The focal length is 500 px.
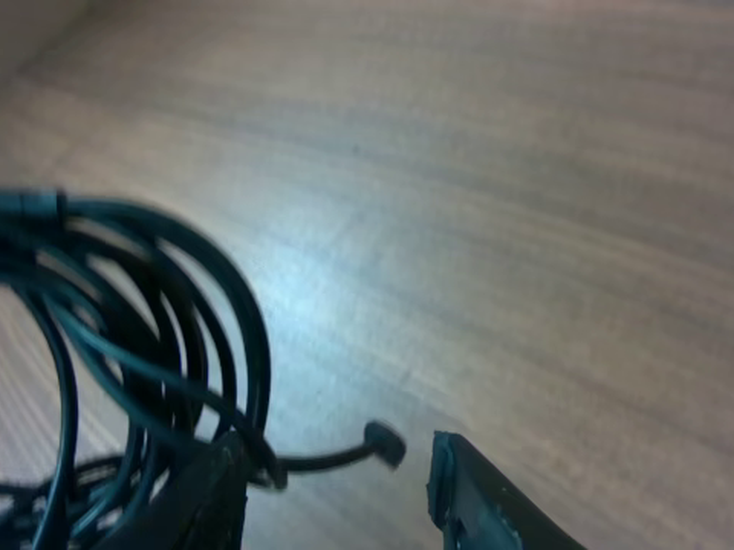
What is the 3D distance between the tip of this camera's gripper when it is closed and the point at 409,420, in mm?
205

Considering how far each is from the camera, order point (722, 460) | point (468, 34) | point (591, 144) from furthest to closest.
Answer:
point (468, 34), point (591, 144), point (722, 460)

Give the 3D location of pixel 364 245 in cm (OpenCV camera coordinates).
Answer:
(-0.2, -2.2, 36.5)

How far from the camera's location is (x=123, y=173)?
0.486m

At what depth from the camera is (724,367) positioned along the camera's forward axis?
0.870 ft

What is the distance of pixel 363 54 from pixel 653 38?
247 mm

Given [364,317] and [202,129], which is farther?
[202,129]

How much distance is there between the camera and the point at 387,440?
0.288 m

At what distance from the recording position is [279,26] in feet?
1.802

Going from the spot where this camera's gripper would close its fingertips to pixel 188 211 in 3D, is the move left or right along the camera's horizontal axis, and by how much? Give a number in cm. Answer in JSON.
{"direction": "left", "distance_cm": 15.4}

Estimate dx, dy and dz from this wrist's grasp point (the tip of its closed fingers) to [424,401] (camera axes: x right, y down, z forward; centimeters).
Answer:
(3.8, 4.0, 20.1)

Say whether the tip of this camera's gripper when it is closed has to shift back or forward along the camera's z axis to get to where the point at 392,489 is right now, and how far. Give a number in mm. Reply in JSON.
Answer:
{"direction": "forward", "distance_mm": 180}

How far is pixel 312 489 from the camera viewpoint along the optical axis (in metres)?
0.285

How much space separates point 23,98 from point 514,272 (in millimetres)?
666

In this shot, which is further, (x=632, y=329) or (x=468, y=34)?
(x=468, y=34)

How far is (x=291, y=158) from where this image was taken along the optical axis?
0.434m

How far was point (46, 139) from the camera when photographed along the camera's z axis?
56.0cm

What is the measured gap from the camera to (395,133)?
0.416m

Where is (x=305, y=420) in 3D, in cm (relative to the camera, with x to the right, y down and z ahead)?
(-3.9, 9.1, 30.7)

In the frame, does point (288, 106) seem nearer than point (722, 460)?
No

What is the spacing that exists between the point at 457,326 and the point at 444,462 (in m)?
0.226

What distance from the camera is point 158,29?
62.4 cm

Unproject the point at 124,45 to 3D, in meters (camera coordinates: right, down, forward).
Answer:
(-0.316, -0.300, 0.627)

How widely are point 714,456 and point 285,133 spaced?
1.269 feet

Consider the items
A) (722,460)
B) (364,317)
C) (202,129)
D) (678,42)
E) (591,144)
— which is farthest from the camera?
(202,129)

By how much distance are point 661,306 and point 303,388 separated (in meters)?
0.218

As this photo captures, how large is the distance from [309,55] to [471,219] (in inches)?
10.83
